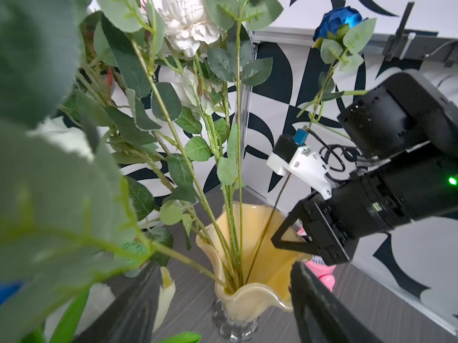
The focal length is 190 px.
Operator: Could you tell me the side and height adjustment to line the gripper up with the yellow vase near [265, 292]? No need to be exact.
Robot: right 48 millimetres / down 122 millimetres
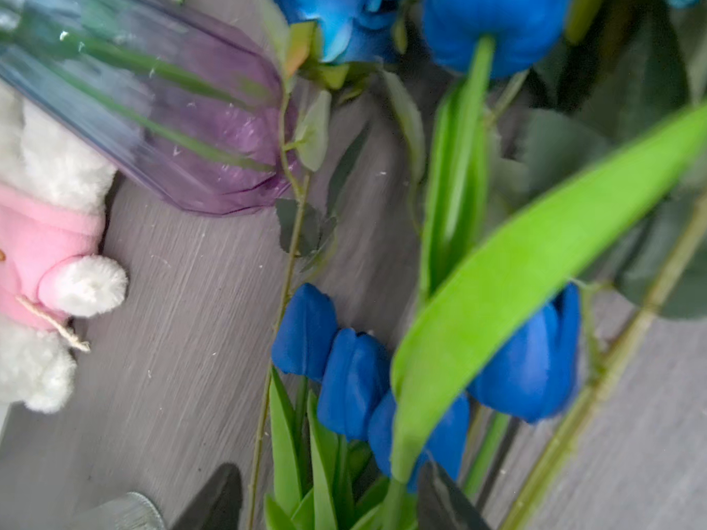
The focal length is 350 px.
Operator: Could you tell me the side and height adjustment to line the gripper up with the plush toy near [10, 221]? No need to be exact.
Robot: left 239 millimetres / up 10 millimetres
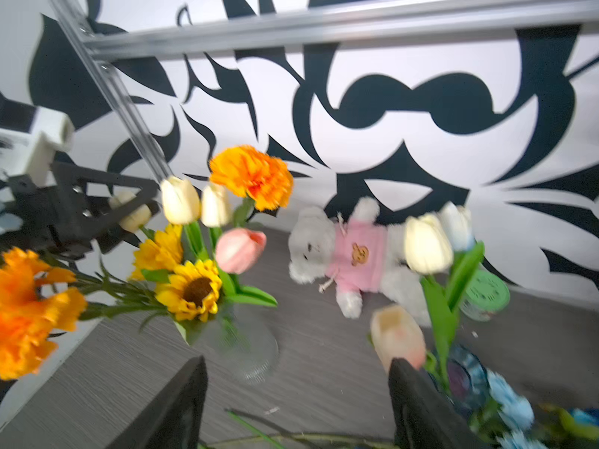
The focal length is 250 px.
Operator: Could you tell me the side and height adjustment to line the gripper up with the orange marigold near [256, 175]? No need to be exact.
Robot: left 49 millimetres / up 26 millimetres
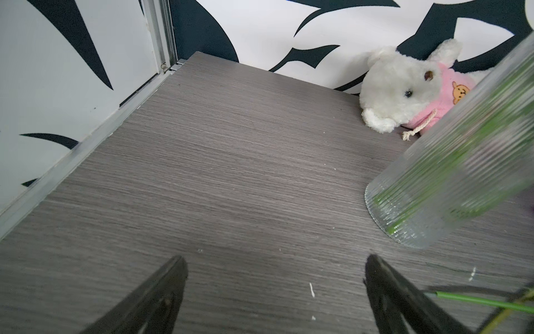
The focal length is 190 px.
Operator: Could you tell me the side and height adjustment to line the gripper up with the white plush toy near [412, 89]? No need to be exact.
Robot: right 230 millimetres / up 48 millimetres
